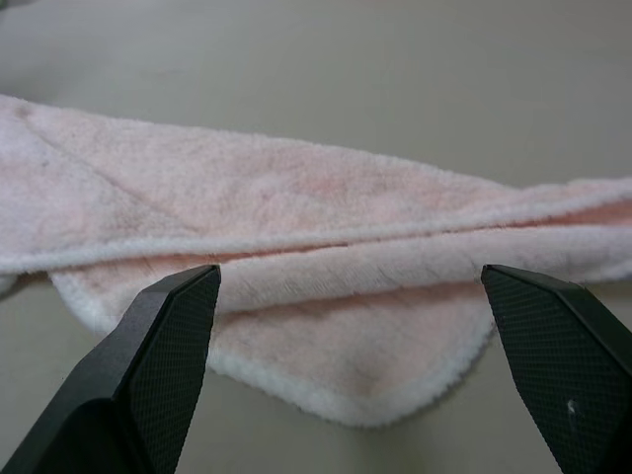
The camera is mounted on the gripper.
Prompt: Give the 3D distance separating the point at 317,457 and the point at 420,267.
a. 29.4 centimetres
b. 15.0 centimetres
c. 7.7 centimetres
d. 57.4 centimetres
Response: c.

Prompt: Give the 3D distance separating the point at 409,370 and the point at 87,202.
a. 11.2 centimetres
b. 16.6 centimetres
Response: b.

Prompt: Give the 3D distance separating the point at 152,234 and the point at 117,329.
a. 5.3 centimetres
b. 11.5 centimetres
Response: b.

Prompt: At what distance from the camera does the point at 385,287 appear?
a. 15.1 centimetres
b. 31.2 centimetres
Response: a.

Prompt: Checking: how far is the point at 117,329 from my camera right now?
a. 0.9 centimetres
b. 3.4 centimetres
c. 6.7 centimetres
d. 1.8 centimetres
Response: c.

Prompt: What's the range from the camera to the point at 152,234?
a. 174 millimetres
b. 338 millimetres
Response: a.

